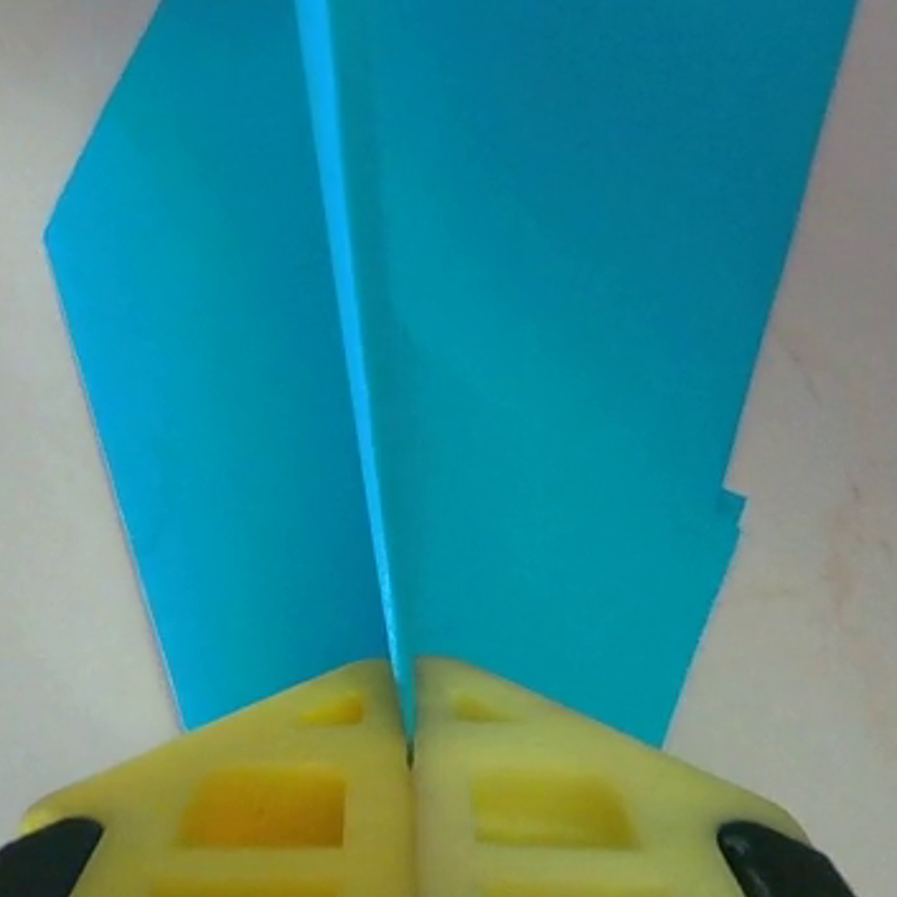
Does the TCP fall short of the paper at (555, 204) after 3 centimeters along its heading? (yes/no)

yes

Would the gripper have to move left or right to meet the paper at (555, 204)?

Right, I think.

